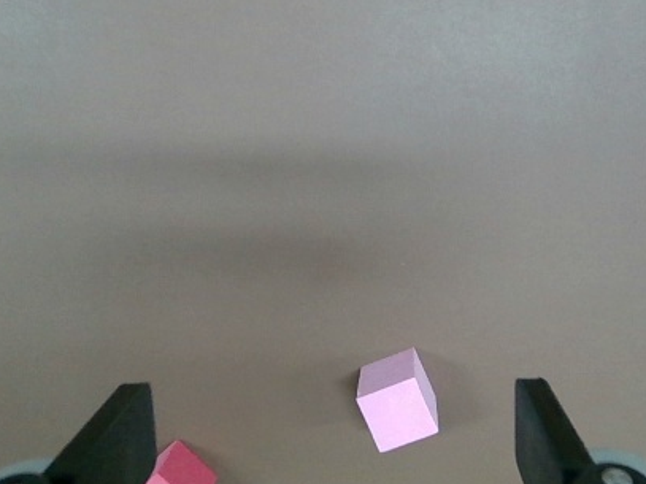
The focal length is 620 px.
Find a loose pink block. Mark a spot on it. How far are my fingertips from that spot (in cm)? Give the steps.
Where the fingertips would meet: at (336, 388), depth ~ 16.4 cm
Loose pink block: at (397, 399), depth ~ 56.7 cm
Ahead = object depth - fingertip depth = 56.7 - 16.4 = 40.3 cm
Right of the fingertips ~ 3.0 cm
Down from the fingertips ~ 15.7 cm
Distance = sqrt(ahead**2 + right**2 + down**2) = sqrt(40.3**2 + 3.0**2 + 15.7**2) = 43.4 cm
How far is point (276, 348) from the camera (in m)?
0.631
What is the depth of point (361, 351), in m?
0.628
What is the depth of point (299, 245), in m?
0.615
